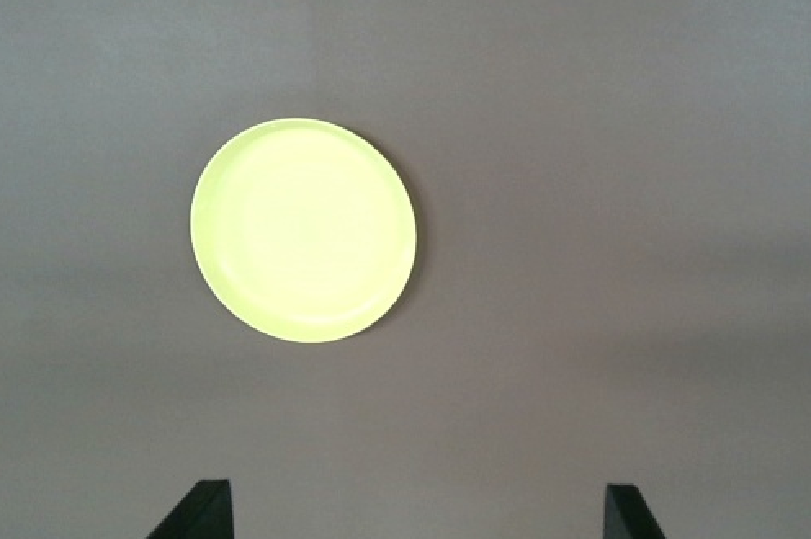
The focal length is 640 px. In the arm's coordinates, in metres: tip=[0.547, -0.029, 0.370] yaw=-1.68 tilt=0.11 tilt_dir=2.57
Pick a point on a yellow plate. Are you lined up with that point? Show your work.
Yellow plate: pixel (301, 211)
Where the gripper would land: (470, 248)
Offset right in the picture ≈ -0.138 m
Offset up in the picture ≈ 0.033 m
Picture right, in the arm's axes = (cos(yaw), sin(yaw)) = (cos(-1.68), sin(-1.68)) = (-0.109, -0.994)
Picture up, in the arm's axes = (-sin(yaw), cos(yaw)) = (0.994, -0.109)
Move = offset right × picture right + offset up × picture up = -0.138 × (-0.109, -0.994) + 0.033 × (0.994, -0.109) = (0.048, 0.134) m
Target = tip + move = (0.547, -0.029) + (0.048, 0.134) = (0.595, 0.105) m
Distance to move = √(0.048² + 0.134²) = 0.142 m
Lined up (within 0.02 m)? 0.142 ≥ 0.02, so no
